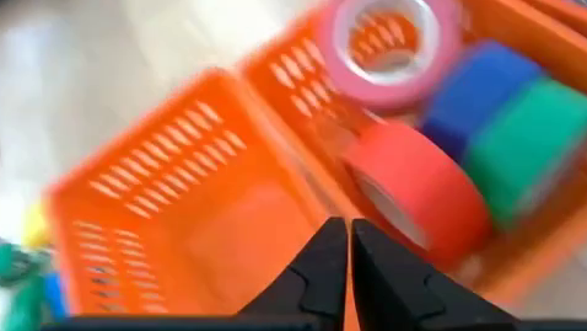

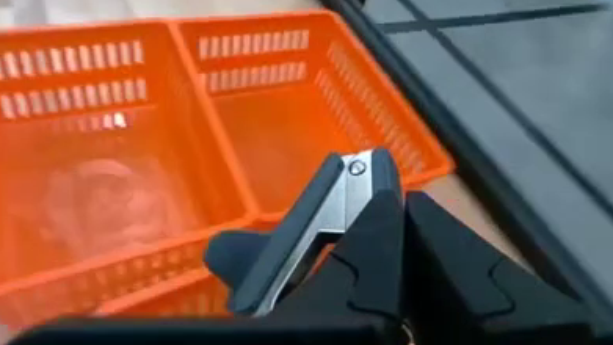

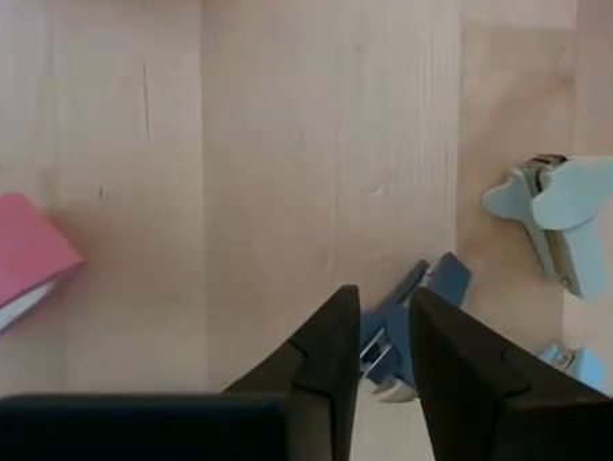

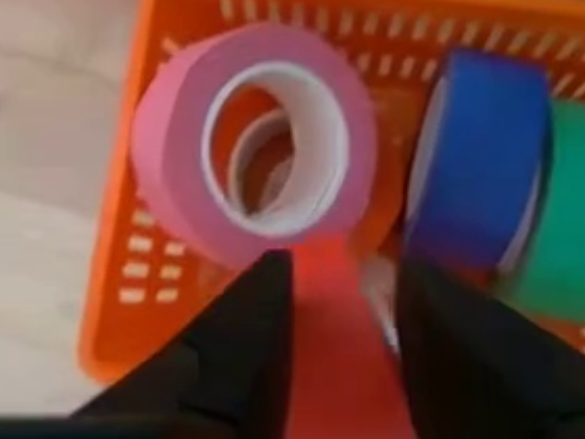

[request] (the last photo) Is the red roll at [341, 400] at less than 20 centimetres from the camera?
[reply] yes
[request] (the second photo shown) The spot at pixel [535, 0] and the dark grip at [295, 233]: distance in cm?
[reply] ~287 centimetres
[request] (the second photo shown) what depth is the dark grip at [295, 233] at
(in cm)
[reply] ~13 centimetres
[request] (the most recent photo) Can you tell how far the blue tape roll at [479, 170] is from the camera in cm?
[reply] ~17 centimetres
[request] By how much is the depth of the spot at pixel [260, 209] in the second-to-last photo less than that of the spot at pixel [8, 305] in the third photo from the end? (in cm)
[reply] 4 centimetres
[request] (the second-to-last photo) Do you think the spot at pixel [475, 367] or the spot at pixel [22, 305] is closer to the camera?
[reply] the spot at pixel [475, 367]
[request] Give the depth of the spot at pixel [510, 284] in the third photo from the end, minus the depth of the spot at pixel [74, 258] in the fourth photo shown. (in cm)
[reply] -16 centimetres
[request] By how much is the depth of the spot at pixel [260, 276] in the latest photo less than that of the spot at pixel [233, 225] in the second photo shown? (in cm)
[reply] 13 centimetres
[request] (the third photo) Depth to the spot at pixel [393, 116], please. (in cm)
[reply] ~16 centimetres
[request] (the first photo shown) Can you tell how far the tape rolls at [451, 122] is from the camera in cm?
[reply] ~15 centimetres
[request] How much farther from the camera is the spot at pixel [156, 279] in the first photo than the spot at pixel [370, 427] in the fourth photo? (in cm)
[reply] 11 centimetres
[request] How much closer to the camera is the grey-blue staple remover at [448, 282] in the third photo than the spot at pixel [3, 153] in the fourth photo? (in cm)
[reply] 7 centimetres
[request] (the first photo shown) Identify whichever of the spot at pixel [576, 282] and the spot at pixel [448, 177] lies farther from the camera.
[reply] the spot at pixel [576, 282]
